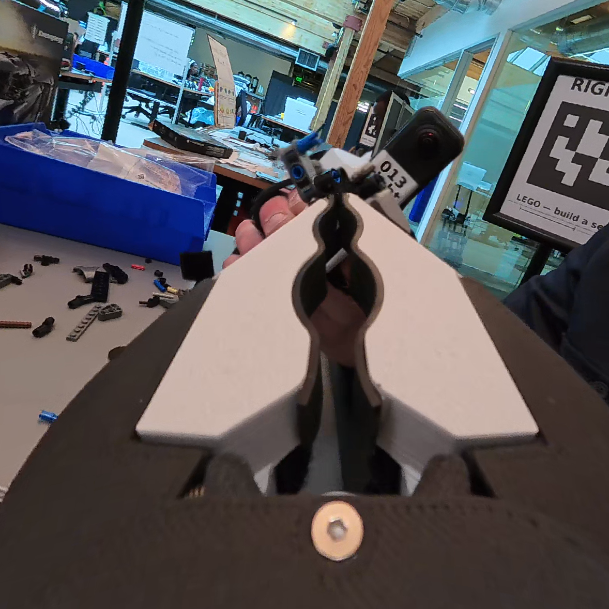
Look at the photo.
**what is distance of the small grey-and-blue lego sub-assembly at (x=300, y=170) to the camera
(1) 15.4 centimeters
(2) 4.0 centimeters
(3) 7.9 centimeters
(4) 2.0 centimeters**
1

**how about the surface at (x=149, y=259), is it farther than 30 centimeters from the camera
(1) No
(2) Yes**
2

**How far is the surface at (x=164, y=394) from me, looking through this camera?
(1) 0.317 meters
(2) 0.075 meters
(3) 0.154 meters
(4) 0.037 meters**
2

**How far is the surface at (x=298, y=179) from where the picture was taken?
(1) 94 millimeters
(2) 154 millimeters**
2

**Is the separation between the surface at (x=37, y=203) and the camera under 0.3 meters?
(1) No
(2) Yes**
1

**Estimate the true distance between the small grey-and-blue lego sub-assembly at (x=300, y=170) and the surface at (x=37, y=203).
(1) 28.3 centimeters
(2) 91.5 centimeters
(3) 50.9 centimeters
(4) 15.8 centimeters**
3

